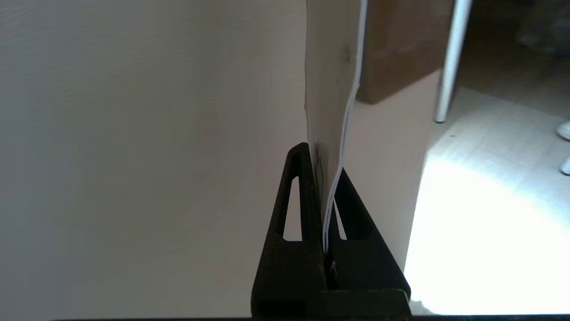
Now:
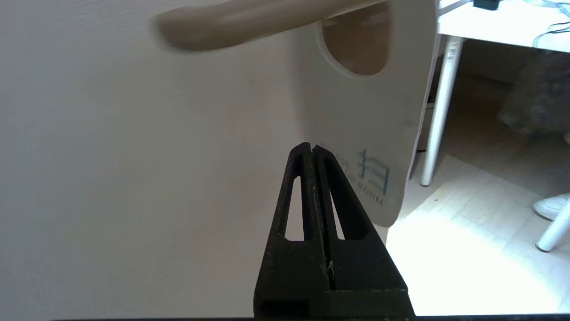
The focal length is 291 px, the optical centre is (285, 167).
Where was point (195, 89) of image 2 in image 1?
[207, 25]
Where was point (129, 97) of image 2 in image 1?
[127, 44]
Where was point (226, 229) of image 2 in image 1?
[259, 192]
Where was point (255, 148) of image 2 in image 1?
[284, 95]
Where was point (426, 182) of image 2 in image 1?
[442, 117]
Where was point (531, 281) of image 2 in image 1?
[555, 206]
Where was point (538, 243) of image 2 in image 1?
[562, 168]
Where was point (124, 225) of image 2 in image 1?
[149, 201]
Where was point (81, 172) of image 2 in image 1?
[88, 147]
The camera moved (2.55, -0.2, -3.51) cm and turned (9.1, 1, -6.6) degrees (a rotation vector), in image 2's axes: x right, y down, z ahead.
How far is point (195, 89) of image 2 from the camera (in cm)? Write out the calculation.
Match in image 1: (207, 25)
Lens distortion: small
With the camera's turn undone = (207, 25) rotated by (-9.1, -1, 6.6) degrees = (220, 70)
Parallax in x = 220 - 195 = 25 px
Pixels from centre = 220 - 285 = -65 px
Depth = (focal length * move right - pixels from centre * move ahead) / parallax = (291 * 2.55 - (-65) * (-3.51)) / 25 = (742.05 - 228.15) / 25 = 513.9 / 25 = 20.6 cm
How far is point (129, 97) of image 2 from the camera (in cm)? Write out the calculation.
Match in image 1: (127, 44)
Lens distortion: small
With the camera's turn undone = (127, 44) rotated by (-9.1, -1, 6.6) degrees = (141, 78)
Parallax in y = 78 - 97 = -19 px
Pixels from centre = 78 - 167 = -89 px
Depth = (focal length * move down - pixels from centre * move ahead) / parallax = (291 * (-0.2) - (-89) * (-3.51)) / (-19) = (-58.2 - 312.39) / (-19) = -370.59 / (-19) = 19.5 cm
